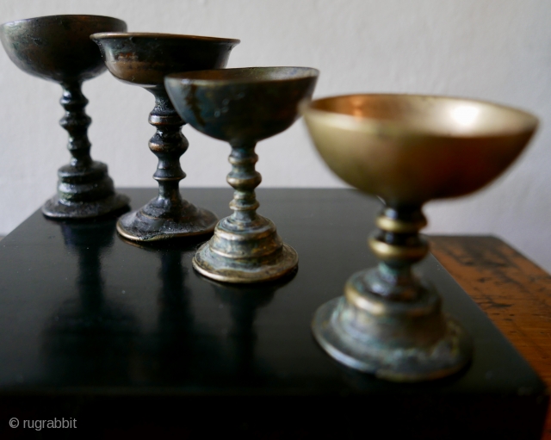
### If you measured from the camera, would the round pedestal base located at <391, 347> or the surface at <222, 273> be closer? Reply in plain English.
Of the round pedestal base located at <391, 347> and the surface at <222, 273>, the lower depth value goes to the round pedestal base located at <391, 347>.

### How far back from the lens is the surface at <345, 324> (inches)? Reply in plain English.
From where the picture was taken, the surface at <345, 324> is about 10.0 inches away.

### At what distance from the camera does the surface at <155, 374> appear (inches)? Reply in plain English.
The z-distance from the camera to the surface at <155, 374> is 9.6 inches.

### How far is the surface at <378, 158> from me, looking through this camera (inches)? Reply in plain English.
Looking through the camera, the surface at <378, 158> is about 8.5 inches away.

